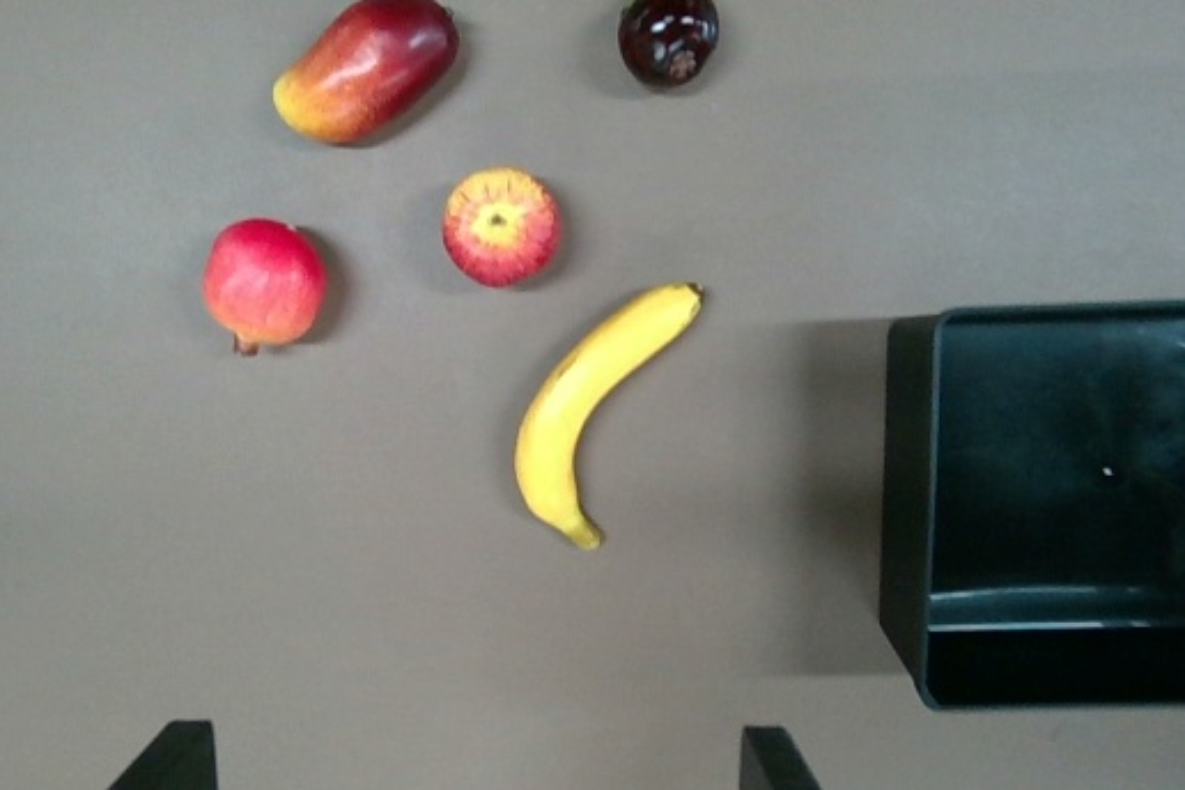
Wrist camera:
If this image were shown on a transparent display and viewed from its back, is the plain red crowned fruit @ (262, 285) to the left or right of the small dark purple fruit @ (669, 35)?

Right.

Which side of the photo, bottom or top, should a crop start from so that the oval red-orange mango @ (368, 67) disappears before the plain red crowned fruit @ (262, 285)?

Top.

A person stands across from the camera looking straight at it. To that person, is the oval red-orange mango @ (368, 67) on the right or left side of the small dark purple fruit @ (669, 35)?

Right.

